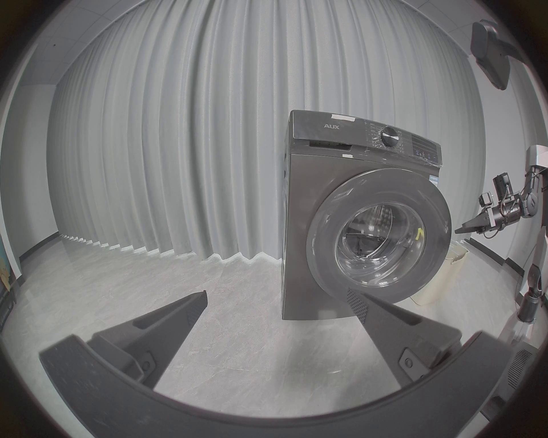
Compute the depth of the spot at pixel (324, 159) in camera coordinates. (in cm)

About 37.5 cm from the camera.

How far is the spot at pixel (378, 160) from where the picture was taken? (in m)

0.362 m, roughly.

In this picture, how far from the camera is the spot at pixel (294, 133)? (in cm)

About 34.6 cm from the camera.

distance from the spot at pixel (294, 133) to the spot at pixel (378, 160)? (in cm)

approx 25.8 cm

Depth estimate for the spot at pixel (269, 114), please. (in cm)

Around 76.0 cm.

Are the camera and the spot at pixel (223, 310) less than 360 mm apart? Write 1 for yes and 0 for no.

0

